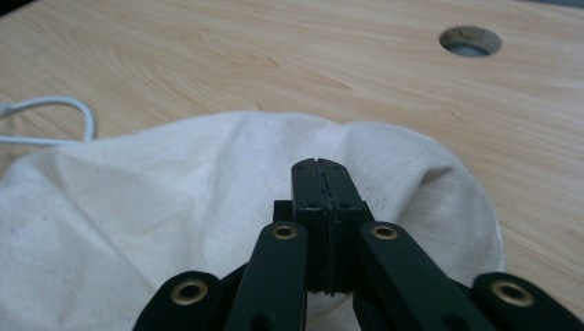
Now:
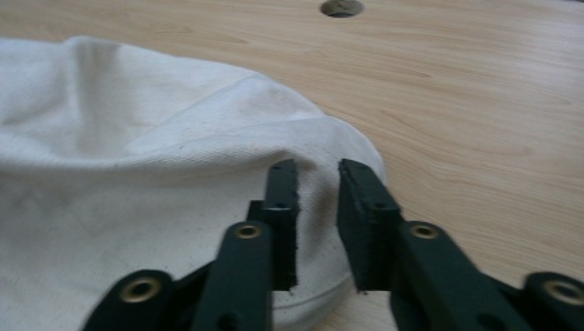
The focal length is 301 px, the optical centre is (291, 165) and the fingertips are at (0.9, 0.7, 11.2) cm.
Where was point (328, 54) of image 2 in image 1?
[465, 118]
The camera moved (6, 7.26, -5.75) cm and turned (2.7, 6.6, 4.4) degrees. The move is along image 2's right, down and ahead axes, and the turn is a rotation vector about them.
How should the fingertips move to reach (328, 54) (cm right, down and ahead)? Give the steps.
Match in image 1: (465, 118)
Lens distortion: small
Without the rotation = (465, 118) rotated by (-2.7, -6.6, -4.4) degrees = (417, 124)
Shift in x = 417 − 328 = 89 px
Pixels from centre = 417 − 291 = 126 px
Depth = (focal length × move right − pixels from centre × move ahead) / shift = (301 × 6 − 126 × (-5.75)) / 89 = (1806 − (-724.5)) / 89 = 2530.5 / 89 = 28.4 cm
Right of the camera = (x − centre x) × depth / focal length = (328 − 291) × 28.4 / 301 = 3.5 cm
Down from the camera = (y − centre y) × depth / focal length = (54 − 165) × 28.4 / 301 = -10.5 cm
From the fingertips = (right, down, depth) − fingertips = (3.5, -10.5, 28.4) − (0.9, 0.7, 11.2) = (2.6, -11.2, 17.2) cm
Is that point where the fingertips would close? no
